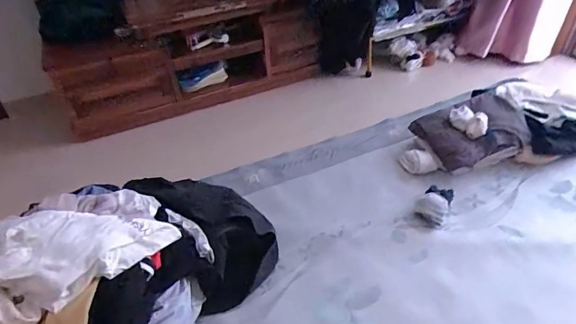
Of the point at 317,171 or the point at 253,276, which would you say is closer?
the point at 253,276

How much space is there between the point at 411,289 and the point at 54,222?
729mm

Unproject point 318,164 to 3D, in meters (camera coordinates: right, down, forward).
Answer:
(0.094, 0.009, 1.187)

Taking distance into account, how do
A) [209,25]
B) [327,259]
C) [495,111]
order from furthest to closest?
[209,25] > [495,111] > [327,259]

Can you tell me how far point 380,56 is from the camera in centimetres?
236.4

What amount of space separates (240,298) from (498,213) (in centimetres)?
69.6

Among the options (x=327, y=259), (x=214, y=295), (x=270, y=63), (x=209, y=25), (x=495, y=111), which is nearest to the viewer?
(x=214, y=295)

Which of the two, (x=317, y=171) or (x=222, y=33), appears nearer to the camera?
(x=317, y=171)

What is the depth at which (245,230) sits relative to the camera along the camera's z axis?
91.7cm

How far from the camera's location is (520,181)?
111.0cm

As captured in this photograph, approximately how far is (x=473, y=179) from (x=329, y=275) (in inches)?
19.73

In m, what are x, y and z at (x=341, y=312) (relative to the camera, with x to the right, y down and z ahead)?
(0.113, 0.321, 0.836)

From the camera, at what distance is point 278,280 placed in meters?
0.90

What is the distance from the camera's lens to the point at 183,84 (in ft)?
6.76

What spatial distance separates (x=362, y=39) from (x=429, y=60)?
0.50 metres

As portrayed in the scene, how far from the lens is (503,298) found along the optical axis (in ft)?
2.65

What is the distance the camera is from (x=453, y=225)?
984 mm

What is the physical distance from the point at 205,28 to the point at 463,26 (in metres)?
1.53

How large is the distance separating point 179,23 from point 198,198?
3.927 feet

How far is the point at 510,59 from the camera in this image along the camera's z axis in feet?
7.76

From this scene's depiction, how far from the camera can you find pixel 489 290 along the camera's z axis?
0.83 metres

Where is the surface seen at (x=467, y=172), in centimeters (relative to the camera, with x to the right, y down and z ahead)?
(49.8, 2.9, 109.1)

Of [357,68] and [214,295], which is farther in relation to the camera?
[357,68]
